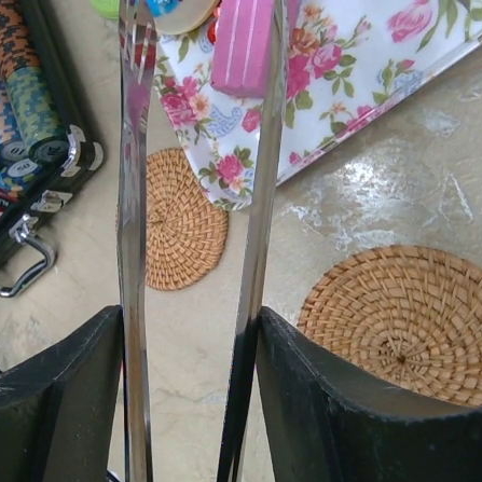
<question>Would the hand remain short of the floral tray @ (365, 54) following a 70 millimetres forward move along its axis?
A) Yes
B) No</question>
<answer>A) Yes</answer>
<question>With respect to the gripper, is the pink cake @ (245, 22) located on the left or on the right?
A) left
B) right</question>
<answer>B) right</answer>
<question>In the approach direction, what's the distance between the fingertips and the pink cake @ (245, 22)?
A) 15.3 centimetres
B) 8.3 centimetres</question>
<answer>A) 15.3 centimetres</answer>
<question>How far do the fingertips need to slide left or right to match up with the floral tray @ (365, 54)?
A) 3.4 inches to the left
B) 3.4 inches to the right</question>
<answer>B) 3.4 inches to the right</answer>
